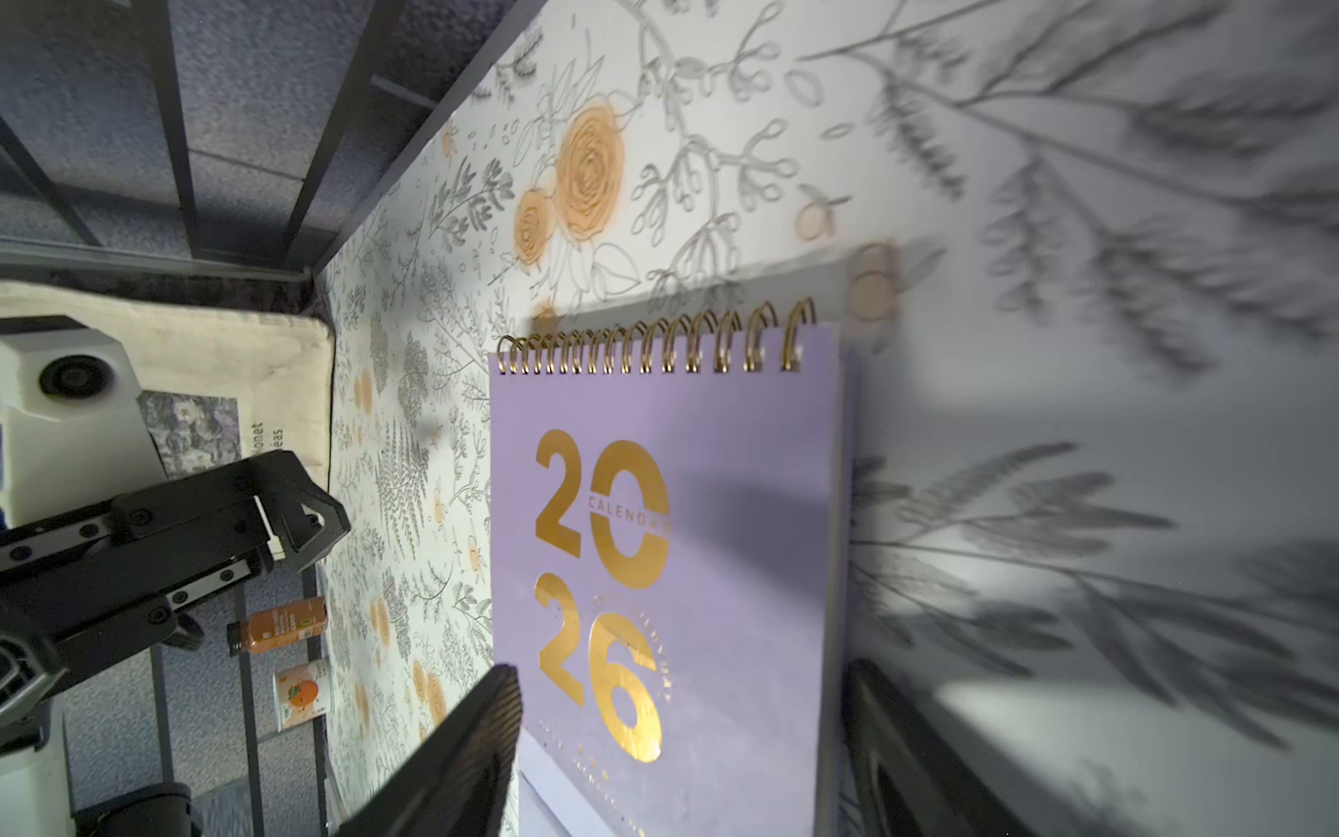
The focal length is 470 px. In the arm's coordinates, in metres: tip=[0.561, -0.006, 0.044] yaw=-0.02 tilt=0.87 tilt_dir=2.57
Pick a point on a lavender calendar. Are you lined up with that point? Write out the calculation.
Lavender calendar: pixel (671, 480)
Spot straight below the gripper: (708, 671)
Gap right in the picture ≈ -0.011 m
Gap up in the picture ≈ 0.038 m
Picture right, in the arm's axes = (cos(yaw), sin(yaw)) = (cos(-0.02), sin(-0.02)) = (1.000, -0.020)
Picture up, in the arm's axes = (-sin(yaw), cos(yaw)) = (0.020, 1.000)
Move = gap right × picture right + gap up × picture up = -0.011 × (1.000, -0.020) + 0.038 × (0.020, 1.000) = (-0.010, 0.038) m
New position = tip + move = (0.561, -0.006) + (-0.010, 0.038) = (0.551, 0.032) m
Distance to move = √((-0.010)² + 0.038²) = 0.039 m
Lined up (within 0.02 m)? 0.039 ≥ 0.02, so no
